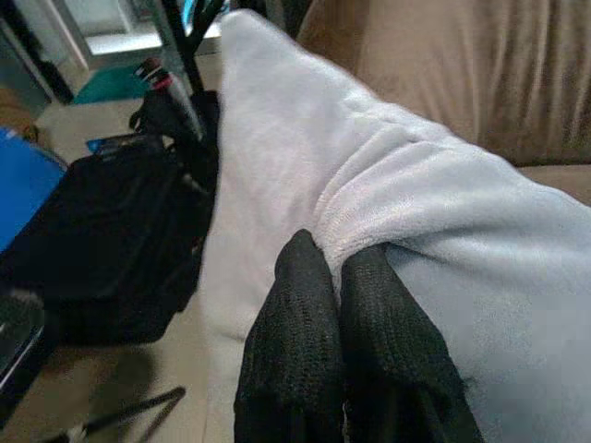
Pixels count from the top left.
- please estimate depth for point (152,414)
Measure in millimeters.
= 809
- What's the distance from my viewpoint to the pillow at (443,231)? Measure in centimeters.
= 9
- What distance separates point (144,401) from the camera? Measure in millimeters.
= 783
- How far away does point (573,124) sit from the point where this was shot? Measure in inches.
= 22
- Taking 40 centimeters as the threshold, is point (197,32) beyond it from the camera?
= yes
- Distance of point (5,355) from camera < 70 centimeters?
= yes
